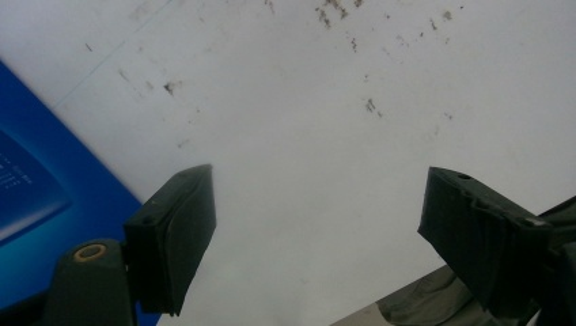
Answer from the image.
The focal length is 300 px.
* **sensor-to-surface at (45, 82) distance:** 8.1 in
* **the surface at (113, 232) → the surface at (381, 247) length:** 8.2 in
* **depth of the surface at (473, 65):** 8.1 in
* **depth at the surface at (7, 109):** 7.2 in
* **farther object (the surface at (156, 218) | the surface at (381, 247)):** the surface at (381, 247)
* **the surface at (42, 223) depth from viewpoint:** 6.4 in
